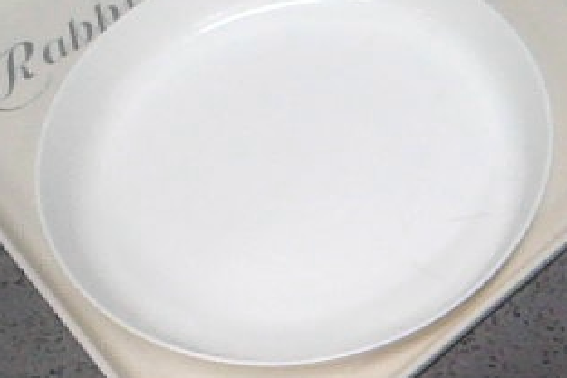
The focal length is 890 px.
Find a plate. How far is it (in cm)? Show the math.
Pixel: (294, 158)
Endpoints: (38, 157), (549, 157)
Span in pixels = 549 - 38 = 511 px
Physical span ≈ 18.3 cm
Distance from the camera = focal length · physical span / span in pixels = 890 · 18.3 / 511 = 31.9 cm
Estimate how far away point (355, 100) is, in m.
0.35
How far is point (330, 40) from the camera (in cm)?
36.2
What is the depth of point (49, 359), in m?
0.31
